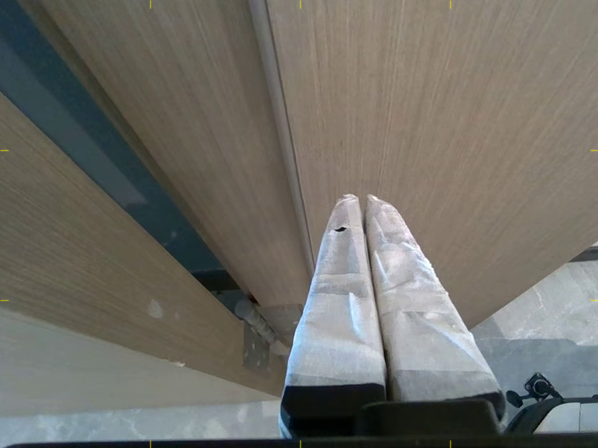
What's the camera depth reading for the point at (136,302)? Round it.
20 centimeters
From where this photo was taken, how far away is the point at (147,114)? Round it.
16 centimeters
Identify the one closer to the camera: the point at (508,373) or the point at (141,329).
the point at (141,329)
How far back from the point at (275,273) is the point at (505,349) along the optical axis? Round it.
34 centimeters
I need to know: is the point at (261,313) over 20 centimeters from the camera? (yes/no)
yes
